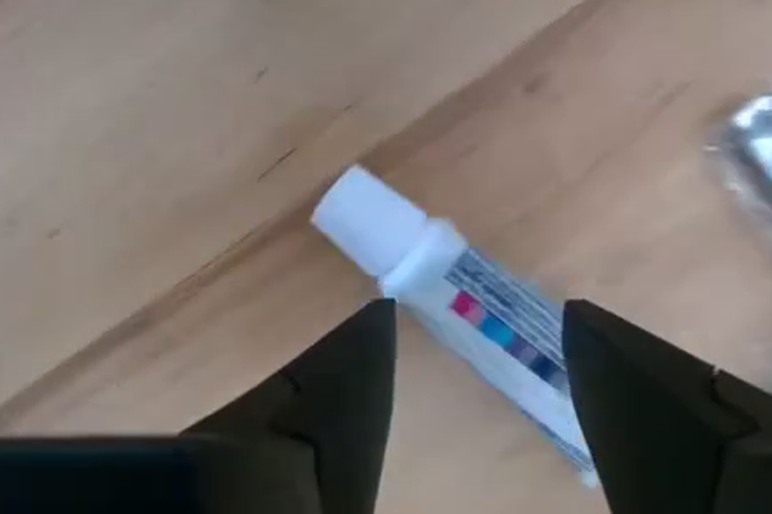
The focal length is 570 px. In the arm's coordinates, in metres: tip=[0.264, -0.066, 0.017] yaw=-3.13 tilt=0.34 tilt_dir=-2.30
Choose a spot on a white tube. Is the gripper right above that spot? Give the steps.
White tube: pixel (469, 305)
Going straight down, the gripper lands at: (473, 321)
Gap right in the image ≈ -0.001 m
Gap up in the image ≈ 0.003 m
Image right, in the arm's axes = (cos(yaw), sin(yaw)) = (cos(-3.13), sin(-3.13)) = (-1.000, -0.012)
Image up, in the arm's axes = (-sin(yaw), cos(yaw)) = (0.012, -1.000)
Move = gap right × image right + gap up × image up = -0.001 × (-1.000, -0.012) + 0.003 × (0.012, -1.000) = (0.001, -0.003) m
New position = tip + move = (0.264, -0.066) + (0.001, -0.003) = (0.265, -0.069) m
Distance to move = √(0.001² + (-0.003)²) = 0.003 m
Lined up (within 0.02 m)? 0.003 < 0.02, so yes
